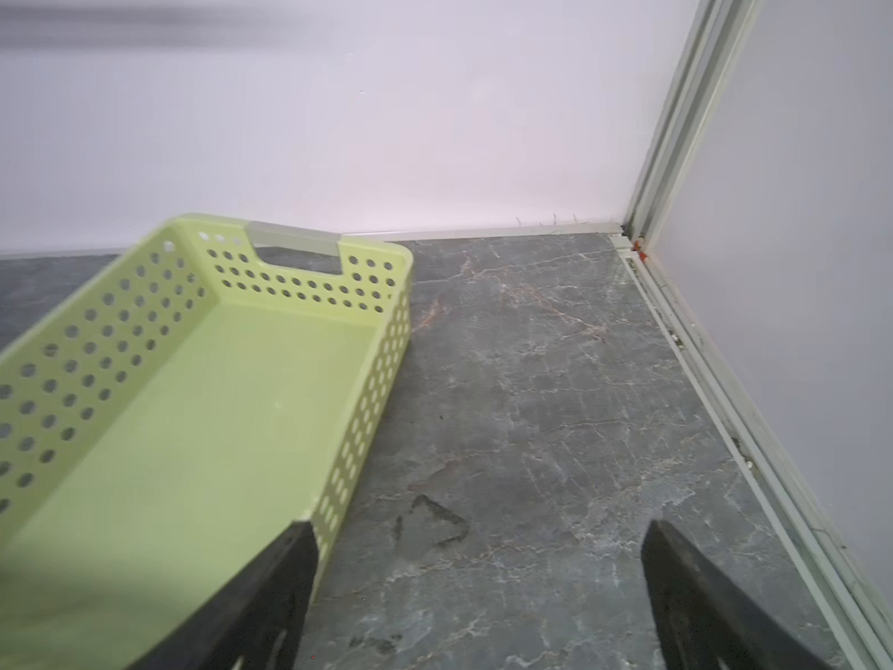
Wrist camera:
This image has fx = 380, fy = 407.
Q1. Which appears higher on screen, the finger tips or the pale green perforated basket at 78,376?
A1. The pale green perforated basket at 78,376

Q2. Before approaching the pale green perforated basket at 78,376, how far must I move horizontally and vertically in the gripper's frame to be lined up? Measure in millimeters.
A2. Left 266mm, then down 55mm

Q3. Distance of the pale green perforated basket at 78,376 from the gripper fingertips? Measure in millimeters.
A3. About 312mm

